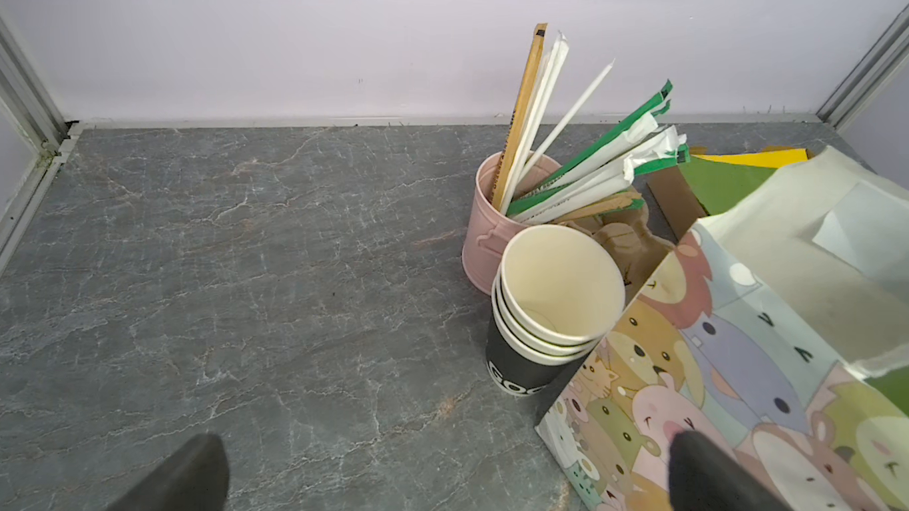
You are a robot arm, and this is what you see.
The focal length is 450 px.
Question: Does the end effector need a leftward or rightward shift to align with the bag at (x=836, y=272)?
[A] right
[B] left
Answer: A

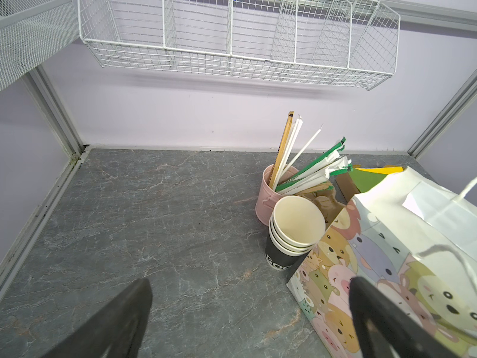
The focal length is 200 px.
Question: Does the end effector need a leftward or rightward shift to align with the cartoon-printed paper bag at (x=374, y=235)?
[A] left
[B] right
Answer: B

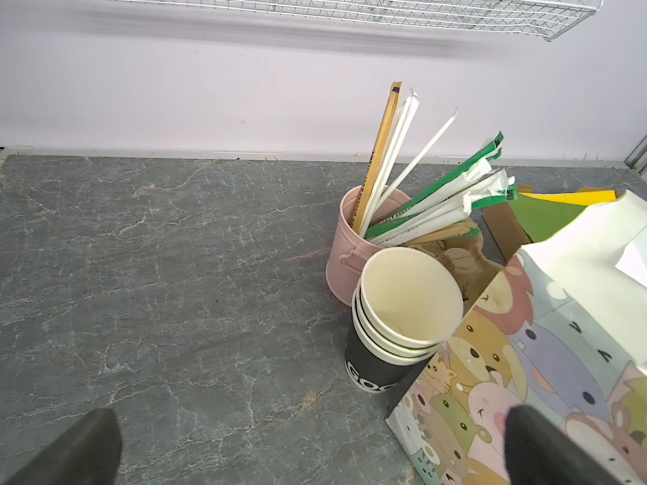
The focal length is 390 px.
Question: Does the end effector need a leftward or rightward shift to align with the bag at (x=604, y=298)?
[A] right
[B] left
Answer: A

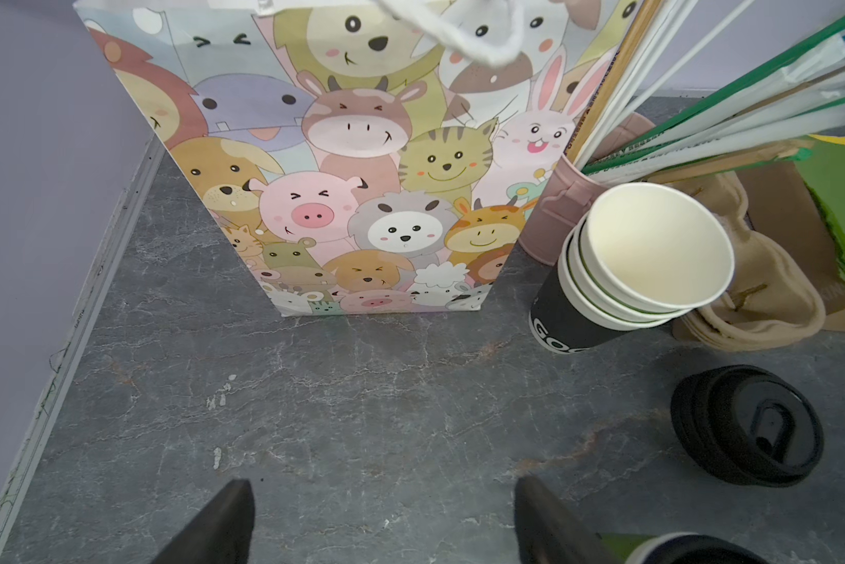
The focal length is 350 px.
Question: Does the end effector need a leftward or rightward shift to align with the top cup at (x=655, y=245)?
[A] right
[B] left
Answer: A

